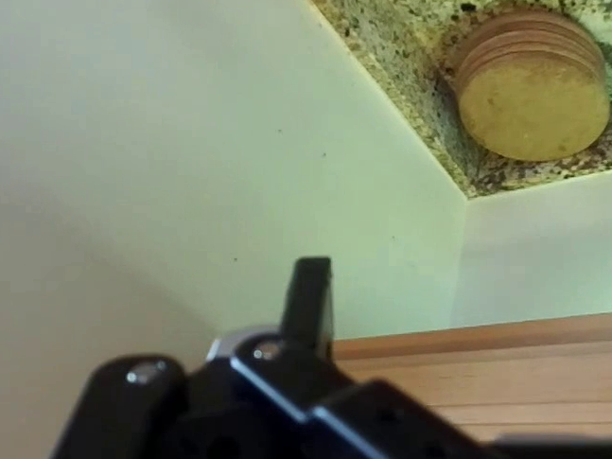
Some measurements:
(1) I'd like the distance from the camera to pixel [597, 242].
Solution: 79.8 centimeters.
(2) Pixel [72, 203] is how far from pixel [597, 242]?
Solution: 58.8 centimeters.
(3) Please determine how far apart pixel [444, 198] and pixel [169, 62] are.
Solution: 45.3 centimeters.
(4) Pixel [169, 62] is less than 100 centimeters from camera, true?
Solution: Yes.
(5) Find the distance between pixel [359, 312] and pixel [179, 169].
Solution: 26.3 centimeters.
(6) camera to pixel [72, 203] distance pls
Solution: 50.8 centimeters.
